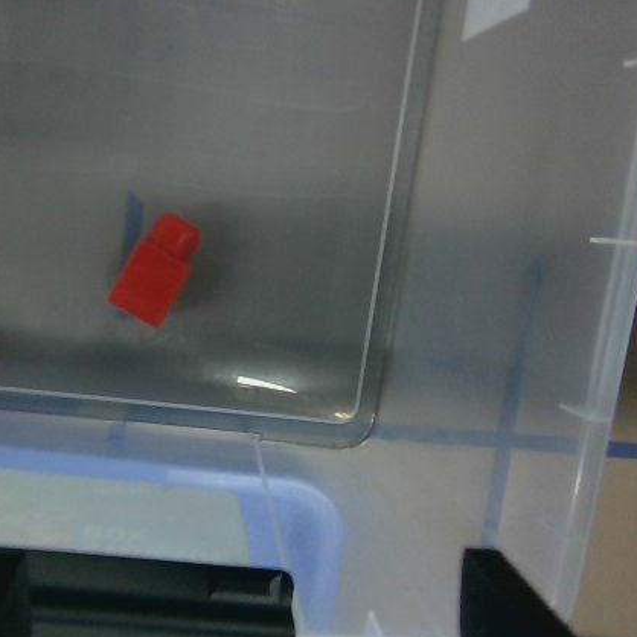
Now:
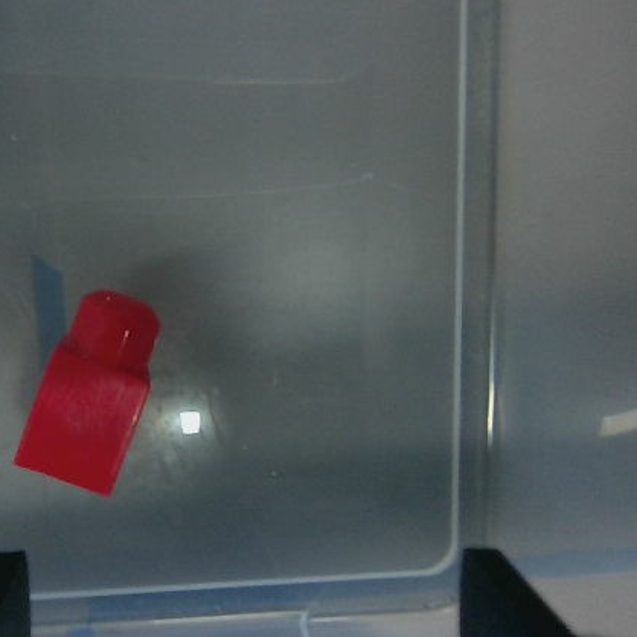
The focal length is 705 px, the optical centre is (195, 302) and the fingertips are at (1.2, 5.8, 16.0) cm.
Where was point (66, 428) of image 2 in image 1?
[140, 284]
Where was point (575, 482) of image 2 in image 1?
[437, 382]
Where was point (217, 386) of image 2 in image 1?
[226, 285]
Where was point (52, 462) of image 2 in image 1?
[129, 302]
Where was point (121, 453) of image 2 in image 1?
[169, 302]
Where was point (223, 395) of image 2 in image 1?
[229, 291]
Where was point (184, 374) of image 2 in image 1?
[209, 275]
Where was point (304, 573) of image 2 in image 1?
[262, 409]
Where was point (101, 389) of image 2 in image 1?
[163, 265]
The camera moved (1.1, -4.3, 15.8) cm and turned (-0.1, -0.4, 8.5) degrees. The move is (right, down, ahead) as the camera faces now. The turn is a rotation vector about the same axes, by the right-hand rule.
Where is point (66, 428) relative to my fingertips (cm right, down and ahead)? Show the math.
Match in image 1: (140, 284)
Lens distortion: small
With the camera's turn undone = (140, 284) rotated by (0.1, 0.4, -8.5) degrees = (143, 291)
Parallax in y = 291 − 428 = -137 px
Pixels from centre = 291 − 302 = -11 px
Depth = (focal length × move down − pixels from centre × move ahead) / parallax = (705 × (-4.3) − (-11) × 15.8) / (-137) = (-3031.5 − (-173.8)) / (-137) = -2857.7 / (-137) = 20.9 cm
Right of the camera = (x − centre x) × depth / focal length = (66 − 195) × 20.9 / 705 = -3.8 cm
Down from the camera = (y − centre y) × depth / focal length = (428 − 302) × 20.9 / 705 = 3.7 cm
From the fingertips = (right, down, depth) − fingertips = (-3.8, 3.7, 20.9) − (1.2, 5.8, 16.0) = (-5.0, -2.1, 4.9) cm
Would the fingertips close on that exact spot? no
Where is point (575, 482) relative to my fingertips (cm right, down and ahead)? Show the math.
Match in image 1: (437, 382)
Lens distortion: small
With the camera's turn undone = (437, 382) rotated by (0.1, 0.4, -8.5) degrees = (452, 344)
Parallax in y = 344 − 482 = -138 px
Pixels from centre = 344 − 302 = 42 px
Depth = (focal length × move down − pixels from centre × move ahead) / parallax = (705 × (-4.3) − 42 × 15.8) / (-138) = (-3031.5 − 663.6) / (-138) = -3695.1 / (-138) = 26.8 cm
Right of the camera = (x − centre x) × depth / focal length = (575 − 195) × 26.8 / 705 = 14.4 cm
Down from the camera = (y − centre y) × depth / focal length = (482 − 302) × 26.8 / 705 = 6.8 cm
From the fingertips = (right, down, depth) − fingertips = (14.4, 6.8, 26.8) − (1.2, 5.8, 16.0) = (13.2, 1.0, 10.8) cm
Would the fingertips close on that exact spot? no
